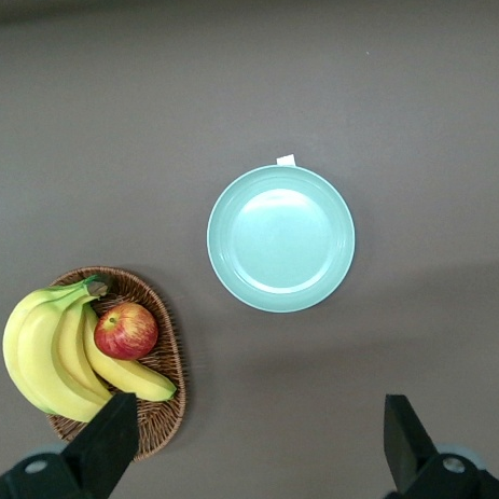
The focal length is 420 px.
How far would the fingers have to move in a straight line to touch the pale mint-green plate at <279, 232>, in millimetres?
I'd put it at 419 mm.
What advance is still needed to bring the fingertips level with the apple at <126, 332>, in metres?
Close to 0.359 m.
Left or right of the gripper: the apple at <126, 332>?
I'd say left.
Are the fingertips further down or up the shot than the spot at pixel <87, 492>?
In the shot, the fingertips appear further up.
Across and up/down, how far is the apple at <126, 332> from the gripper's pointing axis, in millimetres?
Go 197 mm left and 81 mm down.
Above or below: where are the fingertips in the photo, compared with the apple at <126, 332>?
In the photo, the fingertips are below the apple at <126, 332>.
